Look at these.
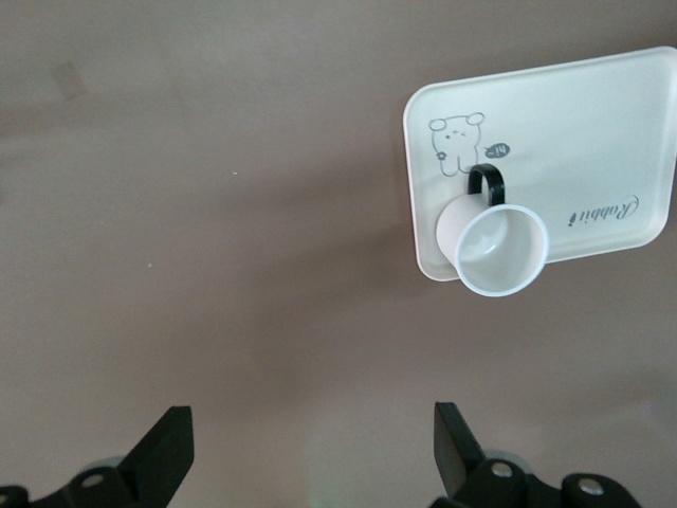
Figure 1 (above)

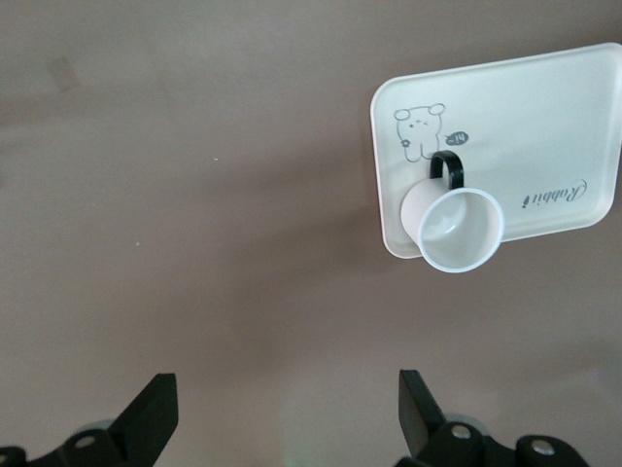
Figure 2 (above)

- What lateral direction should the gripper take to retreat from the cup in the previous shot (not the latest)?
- Left.
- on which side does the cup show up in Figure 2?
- Right.
